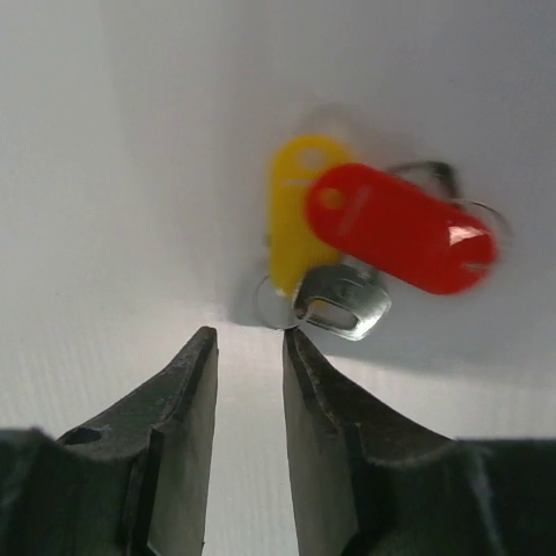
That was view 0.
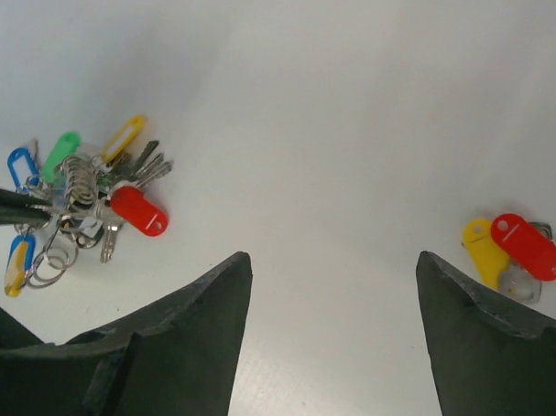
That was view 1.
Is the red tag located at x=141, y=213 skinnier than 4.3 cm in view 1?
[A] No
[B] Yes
B
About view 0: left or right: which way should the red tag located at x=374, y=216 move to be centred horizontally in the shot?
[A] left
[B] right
A
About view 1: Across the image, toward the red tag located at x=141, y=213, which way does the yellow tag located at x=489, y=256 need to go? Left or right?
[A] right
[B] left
B
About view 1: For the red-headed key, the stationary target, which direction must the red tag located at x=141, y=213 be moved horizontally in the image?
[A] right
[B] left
A
